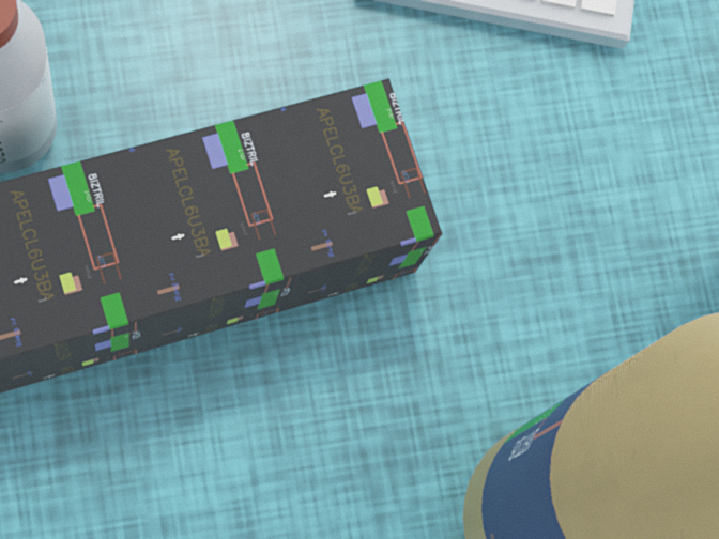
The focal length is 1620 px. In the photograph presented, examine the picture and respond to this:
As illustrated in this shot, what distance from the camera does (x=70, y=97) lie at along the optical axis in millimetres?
730

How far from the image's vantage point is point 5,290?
636 mm

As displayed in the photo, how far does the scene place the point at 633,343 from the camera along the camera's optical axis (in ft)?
2.42

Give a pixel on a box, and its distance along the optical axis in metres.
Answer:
[170,240], 0.650 metres

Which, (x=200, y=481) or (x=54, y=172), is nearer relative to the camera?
(x=54, y=172)

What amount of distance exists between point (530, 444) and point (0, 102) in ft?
0.80

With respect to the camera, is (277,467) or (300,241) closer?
(300,241)

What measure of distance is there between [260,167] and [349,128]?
41 mm

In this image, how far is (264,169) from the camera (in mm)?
662

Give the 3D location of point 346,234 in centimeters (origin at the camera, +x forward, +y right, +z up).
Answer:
(66.0, -0.5, 1.4)

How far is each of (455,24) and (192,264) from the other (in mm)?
197

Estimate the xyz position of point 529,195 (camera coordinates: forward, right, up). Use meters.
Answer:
(0.748, 0.078, 0.034)

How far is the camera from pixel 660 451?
46.9cm

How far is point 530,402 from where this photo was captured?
2.378 feet

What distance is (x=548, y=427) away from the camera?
586 mm

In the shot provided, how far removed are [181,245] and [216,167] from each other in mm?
36

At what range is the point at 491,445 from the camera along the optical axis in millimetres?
718
